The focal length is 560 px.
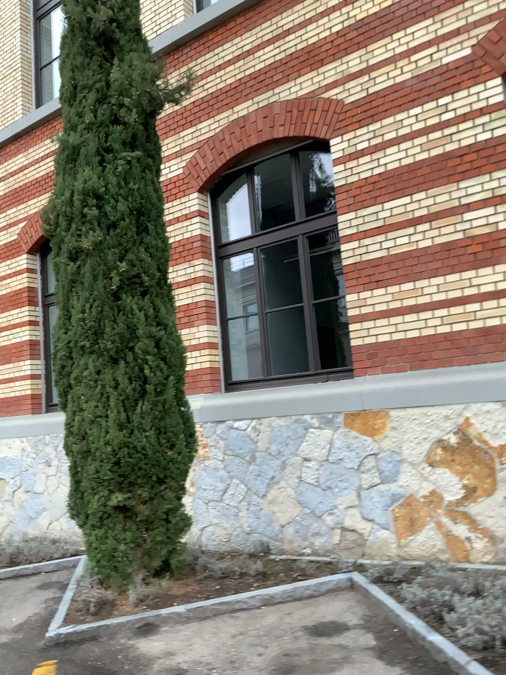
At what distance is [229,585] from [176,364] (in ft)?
6.10

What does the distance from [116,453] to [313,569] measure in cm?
188

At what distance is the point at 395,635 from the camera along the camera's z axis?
11.1 ft

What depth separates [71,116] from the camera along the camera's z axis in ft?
16.0

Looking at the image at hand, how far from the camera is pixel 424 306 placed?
16.0ft

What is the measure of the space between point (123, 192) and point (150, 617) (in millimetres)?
3343

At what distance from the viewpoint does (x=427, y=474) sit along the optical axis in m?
4.63

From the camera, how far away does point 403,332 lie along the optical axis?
4980mm

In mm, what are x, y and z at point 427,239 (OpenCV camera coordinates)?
(1531, -789, 4891)

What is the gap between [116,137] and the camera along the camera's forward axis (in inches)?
187

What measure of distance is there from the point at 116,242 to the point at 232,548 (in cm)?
283

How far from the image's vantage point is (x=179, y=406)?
15.6ft

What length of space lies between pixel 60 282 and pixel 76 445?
1370mm

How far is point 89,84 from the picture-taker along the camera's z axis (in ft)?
15.7

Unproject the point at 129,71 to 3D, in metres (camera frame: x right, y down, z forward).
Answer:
(-1.04, -2.20, 4.76)

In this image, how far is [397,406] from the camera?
4.66 meters

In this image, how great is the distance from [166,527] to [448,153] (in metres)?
3.97

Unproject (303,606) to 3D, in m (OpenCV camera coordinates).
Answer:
(0.37, 1.99, 4.02)

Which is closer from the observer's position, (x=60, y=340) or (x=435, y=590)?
(x=435, y=590)

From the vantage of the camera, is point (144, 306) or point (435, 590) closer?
point (435, 590)
